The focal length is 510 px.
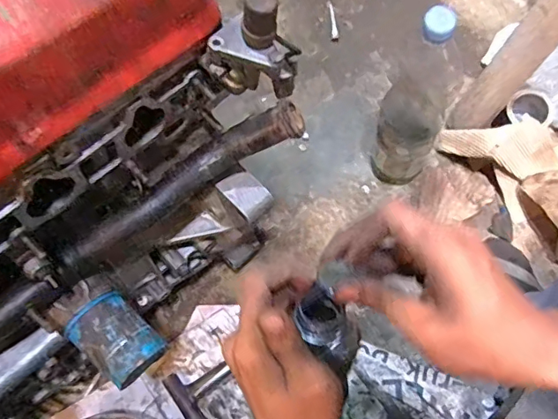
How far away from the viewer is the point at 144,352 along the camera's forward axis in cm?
50.3

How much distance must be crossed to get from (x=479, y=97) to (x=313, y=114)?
0.262m

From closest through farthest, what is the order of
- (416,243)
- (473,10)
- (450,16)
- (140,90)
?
(416,243)
(140,90)
(450,16)
(473,10)

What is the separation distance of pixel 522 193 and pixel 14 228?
0.654 m

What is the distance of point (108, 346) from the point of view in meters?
0.498

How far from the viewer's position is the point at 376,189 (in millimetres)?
810

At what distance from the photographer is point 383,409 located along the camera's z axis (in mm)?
678

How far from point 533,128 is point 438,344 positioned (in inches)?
22.25

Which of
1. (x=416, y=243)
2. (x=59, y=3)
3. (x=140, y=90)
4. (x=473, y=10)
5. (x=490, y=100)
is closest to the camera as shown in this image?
(x=416, y=243)

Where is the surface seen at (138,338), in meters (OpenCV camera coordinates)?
(-0.139, 0.131, 0.511)

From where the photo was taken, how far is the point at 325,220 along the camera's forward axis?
2.653 ft

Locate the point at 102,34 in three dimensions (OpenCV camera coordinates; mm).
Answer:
(-112, -110, 355)

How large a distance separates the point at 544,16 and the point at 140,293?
618mm

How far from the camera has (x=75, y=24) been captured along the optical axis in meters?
0.339

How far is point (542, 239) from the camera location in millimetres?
747

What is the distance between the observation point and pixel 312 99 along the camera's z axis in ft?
2.821

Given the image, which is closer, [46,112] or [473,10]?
[46,112]

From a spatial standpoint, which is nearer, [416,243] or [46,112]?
[416,243]

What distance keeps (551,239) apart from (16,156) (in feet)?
2.318

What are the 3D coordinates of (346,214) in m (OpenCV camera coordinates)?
(0.111, 0.011, 0.808)

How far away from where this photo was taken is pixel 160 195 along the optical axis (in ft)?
1.696

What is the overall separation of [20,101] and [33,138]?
0.032 metres

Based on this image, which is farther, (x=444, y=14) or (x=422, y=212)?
(x=422, y=212)
